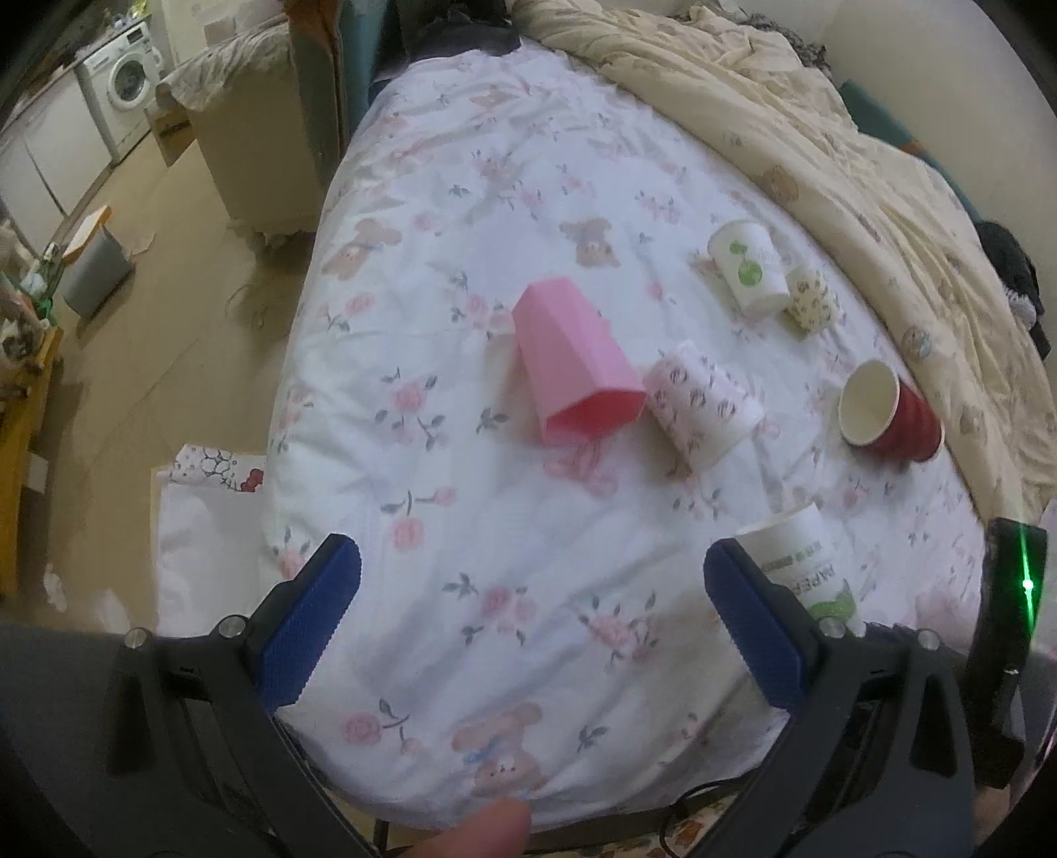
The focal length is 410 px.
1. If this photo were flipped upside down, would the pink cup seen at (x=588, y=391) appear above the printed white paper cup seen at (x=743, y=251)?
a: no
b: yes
b: yes
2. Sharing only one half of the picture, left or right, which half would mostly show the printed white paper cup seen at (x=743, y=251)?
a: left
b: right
b: right
